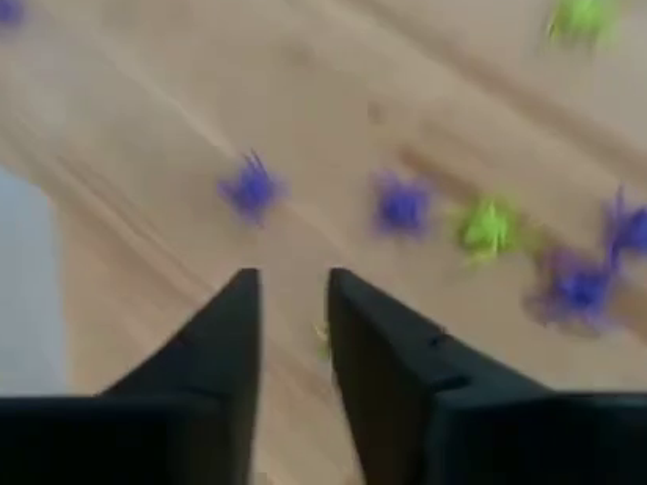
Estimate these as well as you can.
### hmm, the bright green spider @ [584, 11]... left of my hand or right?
right

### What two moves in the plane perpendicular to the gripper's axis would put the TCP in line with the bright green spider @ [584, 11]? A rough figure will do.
12 centimetres to the right, 6 centimetres up

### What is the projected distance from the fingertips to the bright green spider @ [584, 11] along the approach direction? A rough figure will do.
about 12 centimetres

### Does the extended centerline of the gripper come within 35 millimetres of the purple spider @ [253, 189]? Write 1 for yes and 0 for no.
1

